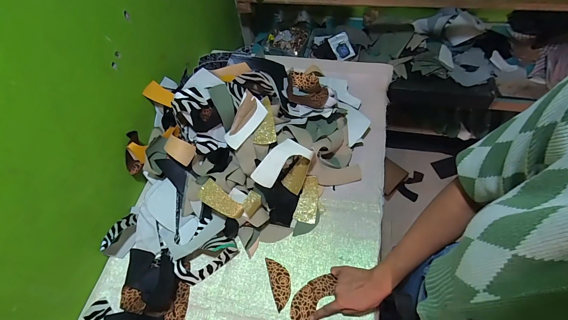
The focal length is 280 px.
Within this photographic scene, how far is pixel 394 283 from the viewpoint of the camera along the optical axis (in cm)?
47.8

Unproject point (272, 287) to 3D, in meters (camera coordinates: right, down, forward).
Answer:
(-0.024, 0.269, 0.592)

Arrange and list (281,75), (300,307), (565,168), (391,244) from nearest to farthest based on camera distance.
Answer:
(565,168) → (300,307) → (281,75) → (391,244)

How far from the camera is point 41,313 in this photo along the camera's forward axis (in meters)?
0.506

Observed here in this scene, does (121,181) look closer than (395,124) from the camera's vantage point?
Yes

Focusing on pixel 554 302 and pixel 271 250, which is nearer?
pixel 554 302

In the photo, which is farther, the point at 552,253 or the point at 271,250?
the point at 271,250

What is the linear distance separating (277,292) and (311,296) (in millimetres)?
72

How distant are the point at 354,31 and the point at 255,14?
507 mm

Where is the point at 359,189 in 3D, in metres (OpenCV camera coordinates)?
(0.188, 0.074, 0.697)

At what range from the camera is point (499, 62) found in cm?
100.3

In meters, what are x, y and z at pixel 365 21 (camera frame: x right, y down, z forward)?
(0.347, -0.589, 1.192)

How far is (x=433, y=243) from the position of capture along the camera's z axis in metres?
0.442

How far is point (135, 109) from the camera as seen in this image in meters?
0.663

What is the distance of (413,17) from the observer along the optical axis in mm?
1132

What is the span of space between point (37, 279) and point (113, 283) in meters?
0.149

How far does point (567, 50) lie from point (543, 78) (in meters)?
0.113

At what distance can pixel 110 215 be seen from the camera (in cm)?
64.2

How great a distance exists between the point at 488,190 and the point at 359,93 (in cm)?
55.7

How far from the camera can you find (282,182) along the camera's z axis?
694 mm

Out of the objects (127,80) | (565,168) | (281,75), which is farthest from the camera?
(281,75)

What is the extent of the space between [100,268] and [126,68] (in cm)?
44.9

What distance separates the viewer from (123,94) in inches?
24.35
